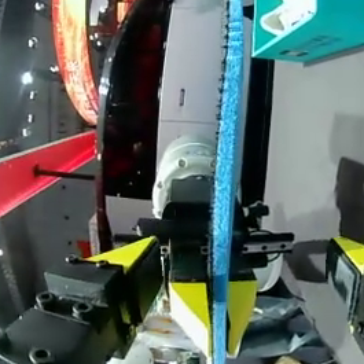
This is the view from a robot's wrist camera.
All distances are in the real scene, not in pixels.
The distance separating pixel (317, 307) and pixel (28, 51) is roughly 6.3 meters.
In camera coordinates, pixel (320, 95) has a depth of 0.6 meters.
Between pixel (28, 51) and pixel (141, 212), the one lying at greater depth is pixel (28, 51).
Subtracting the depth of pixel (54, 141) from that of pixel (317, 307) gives -5.7 meters.
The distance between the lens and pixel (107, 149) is 2.7 meters.
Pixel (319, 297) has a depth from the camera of 0.6 meters.
